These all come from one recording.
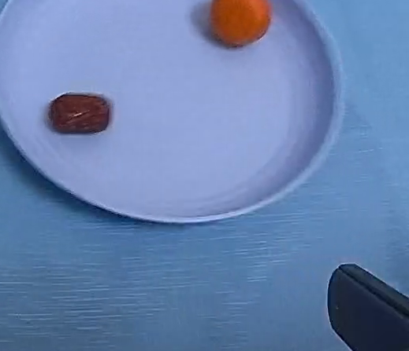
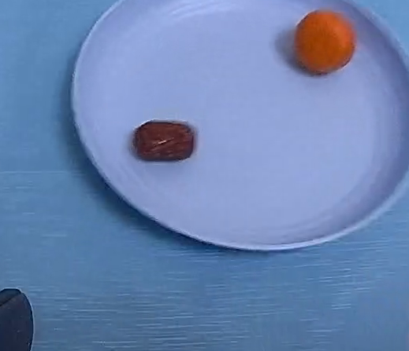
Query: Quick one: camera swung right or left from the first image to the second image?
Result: left
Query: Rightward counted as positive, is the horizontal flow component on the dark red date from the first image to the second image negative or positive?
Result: positive
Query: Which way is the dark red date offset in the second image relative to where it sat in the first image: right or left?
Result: right
